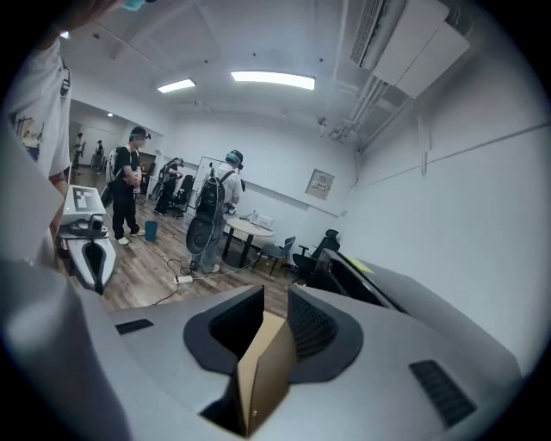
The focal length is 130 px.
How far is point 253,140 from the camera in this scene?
2.773 m

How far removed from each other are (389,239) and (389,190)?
629mm

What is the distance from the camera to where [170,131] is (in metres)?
3.168

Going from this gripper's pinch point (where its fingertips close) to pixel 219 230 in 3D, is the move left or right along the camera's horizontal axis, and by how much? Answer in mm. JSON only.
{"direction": "left", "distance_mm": 744}

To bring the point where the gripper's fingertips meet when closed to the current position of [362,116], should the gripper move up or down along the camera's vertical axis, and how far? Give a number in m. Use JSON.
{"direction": "up", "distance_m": 1.745}

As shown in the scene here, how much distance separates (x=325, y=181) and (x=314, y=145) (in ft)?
2.724

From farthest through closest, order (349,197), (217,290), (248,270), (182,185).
(182,185) > (349,197) > (248,270) > (217,290)

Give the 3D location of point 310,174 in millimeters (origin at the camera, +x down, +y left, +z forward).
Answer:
(-1041, -712, 2669)

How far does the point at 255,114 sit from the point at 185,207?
3.082 metres

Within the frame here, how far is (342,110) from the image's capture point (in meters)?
1.694

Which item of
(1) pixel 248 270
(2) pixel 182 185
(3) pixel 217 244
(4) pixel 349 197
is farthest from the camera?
(2) pixel 182 185

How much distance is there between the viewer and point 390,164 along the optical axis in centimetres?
132.4

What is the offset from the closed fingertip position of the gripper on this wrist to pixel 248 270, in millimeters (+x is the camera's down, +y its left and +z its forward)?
(798, 513, 2116)

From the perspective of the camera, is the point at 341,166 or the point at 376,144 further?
the point at 341,166

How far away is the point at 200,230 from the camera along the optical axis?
144.3 centimetres

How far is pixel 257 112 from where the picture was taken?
2.571 metres

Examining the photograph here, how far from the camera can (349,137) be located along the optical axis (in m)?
2.225

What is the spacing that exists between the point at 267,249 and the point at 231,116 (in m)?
3.496

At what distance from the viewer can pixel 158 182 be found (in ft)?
8.044

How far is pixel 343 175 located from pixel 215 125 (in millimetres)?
3536

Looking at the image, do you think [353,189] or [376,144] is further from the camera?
[353,189]

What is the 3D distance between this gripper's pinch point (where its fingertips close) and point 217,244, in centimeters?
179.7

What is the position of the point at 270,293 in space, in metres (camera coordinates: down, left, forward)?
(1.077, 0.102, 1.835)

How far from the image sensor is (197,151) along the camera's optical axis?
3.049m

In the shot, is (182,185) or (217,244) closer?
(217,244)

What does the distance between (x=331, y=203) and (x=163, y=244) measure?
10.879ft

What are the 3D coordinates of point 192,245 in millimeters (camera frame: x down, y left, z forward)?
(280, 1019, 1386)
